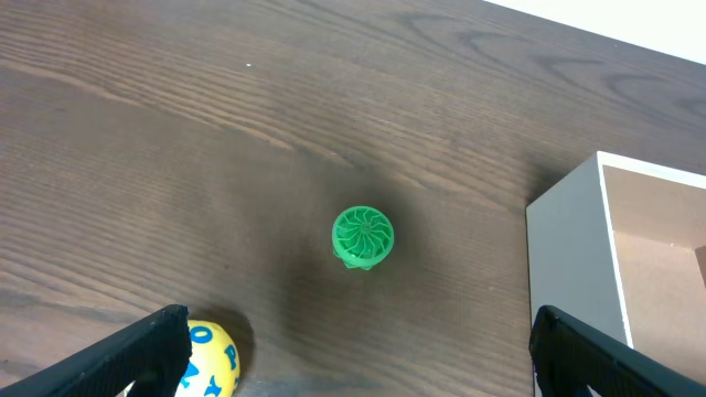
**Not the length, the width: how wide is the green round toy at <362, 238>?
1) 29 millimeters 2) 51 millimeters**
2) 51 millimeters

